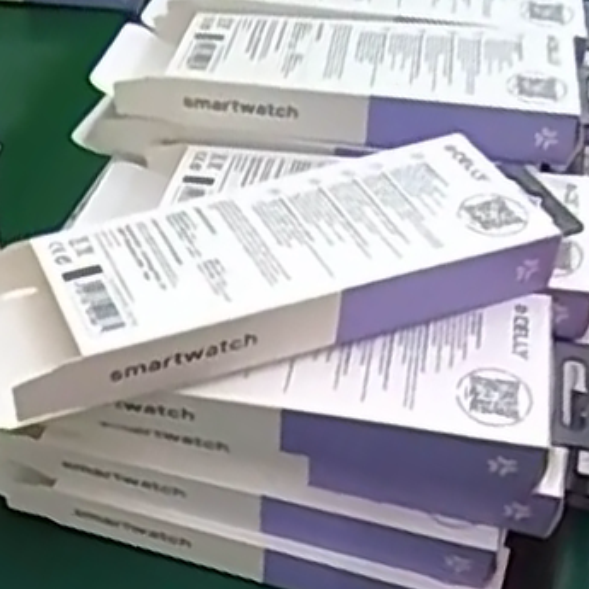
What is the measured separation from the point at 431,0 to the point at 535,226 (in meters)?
0.18

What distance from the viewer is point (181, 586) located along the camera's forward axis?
0.43 m

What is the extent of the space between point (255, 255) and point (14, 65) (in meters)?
0.53

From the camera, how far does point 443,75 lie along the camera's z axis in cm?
46.3

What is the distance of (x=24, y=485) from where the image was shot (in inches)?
16.95

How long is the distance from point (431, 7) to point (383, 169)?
5.84 inches

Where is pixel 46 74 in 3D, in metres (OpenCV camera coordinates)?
(-0.188, -0.167, 0.835)

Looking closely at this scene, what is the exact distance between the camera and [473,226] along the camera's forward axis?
1.260 ft

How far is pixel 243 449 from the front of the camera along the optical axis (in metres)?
0.39

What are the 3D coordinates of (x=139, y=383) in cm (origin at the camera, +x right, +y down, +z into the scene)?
(-4.9, 2.8, 34.5)

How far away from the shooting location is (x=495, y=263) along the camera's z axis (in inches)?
14.95

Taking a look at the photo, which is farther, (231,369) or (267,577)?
(267,577)

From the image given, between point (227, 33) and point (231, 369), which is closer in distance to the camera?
point (231, 369)

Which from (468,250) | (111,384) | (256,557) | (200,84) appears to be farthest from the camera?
(200,84)

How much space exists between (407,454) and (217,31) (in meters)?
0.23

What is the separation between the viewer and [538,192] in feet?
1.39

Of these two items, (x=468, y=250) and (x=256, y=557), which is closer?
(x=468, y=250)

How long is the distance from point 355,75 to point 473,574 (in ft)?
0.68

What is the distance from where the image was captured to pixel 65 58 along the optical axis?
2.710 feet

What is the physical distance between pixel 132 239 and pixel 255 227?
0.04 meters

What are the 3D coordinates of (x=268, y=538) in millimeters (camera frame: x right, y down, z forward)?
(-10, 91, 409)

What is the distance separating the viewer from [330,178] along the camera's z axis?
0.41 m

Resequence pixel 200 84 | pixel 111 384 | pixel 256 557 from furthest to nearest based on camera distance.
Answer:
pixel 200 84 → pixel 256 557 → pixel 111 384
